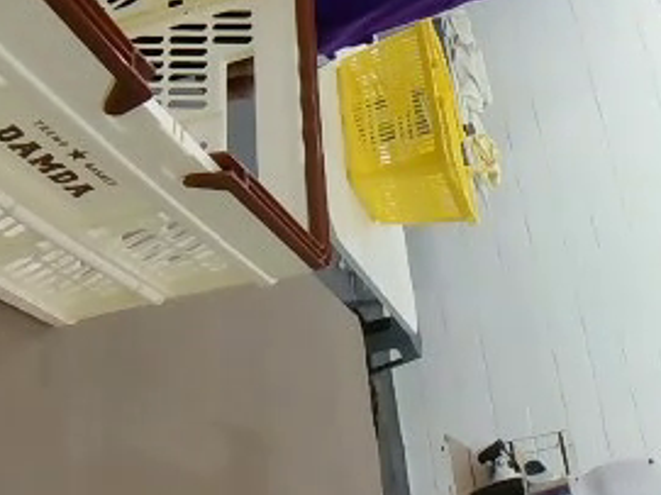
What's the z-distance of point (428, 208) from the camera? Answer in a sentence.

Point (428, 208) is at a depth of 5.4ft.

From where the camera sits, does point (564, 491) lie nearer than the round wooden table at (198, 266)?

I'd need a view that shows the round wooden table, and this one doesn't.

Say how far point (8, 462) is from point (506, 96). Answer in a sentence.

Measured in 3D, the distance from point (8, 462) to point (506, 96) is 14.8ft.

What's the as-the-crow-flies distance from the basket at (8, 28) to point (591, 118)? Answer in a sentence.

The basket at (8, 28) and point (591, 118) sit about 14.7ft from each other.

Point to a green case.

This image doesn't seem to have a green case in it.

